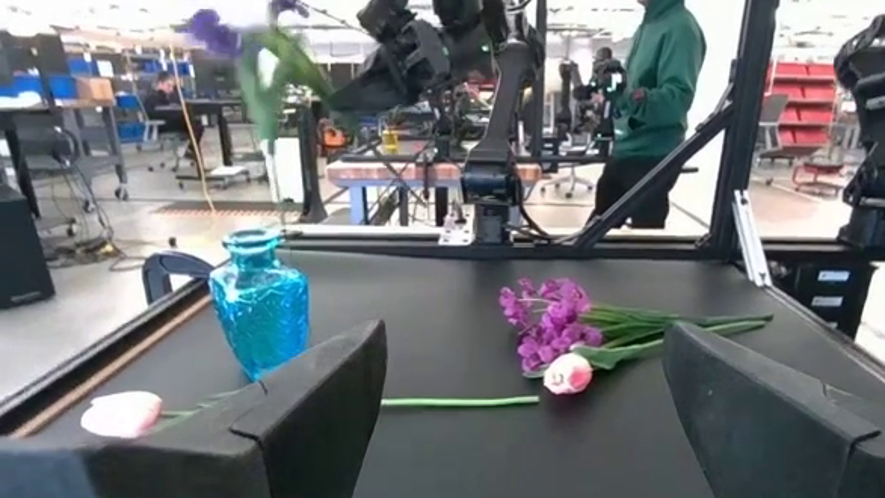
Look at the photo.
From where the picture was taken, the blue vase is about 40.6 centimetres away.
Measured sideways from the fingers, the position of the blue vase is 19.9 centimetres to the left.
